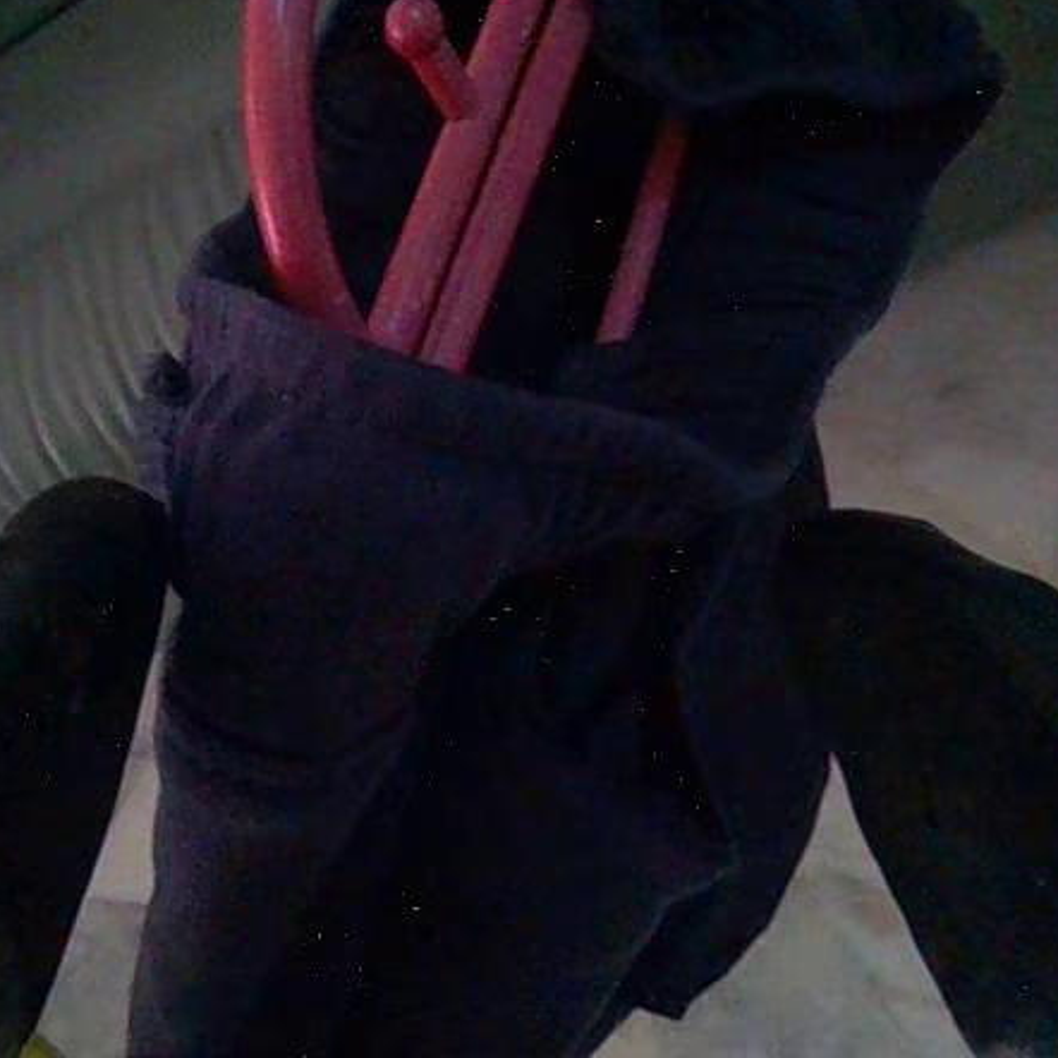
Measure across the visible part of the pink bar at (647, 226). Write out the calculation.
True span ≈ 2.7 cm
Edges: (614, 340), (680, 117)
Span in pixels = √((680 − 614)² + (340 − 117)²) = 233 px
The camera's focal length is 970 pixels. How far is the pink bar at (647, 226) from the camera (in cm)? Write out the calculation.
Distance = focal length × true span ÷ span in pixels = 970 × 2.7 ÷ 233 = 11.2 cm
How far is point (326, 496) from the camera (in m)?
0.078
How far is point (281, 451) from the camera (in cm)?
7.9
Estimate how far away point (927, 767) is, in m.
0.076
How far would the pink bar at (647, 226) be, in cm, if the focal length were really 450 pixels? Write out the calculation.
Distance = focal length × true span ÷ span in pixels = 450 × 2.7 ÷ 233 = 5.2 cm
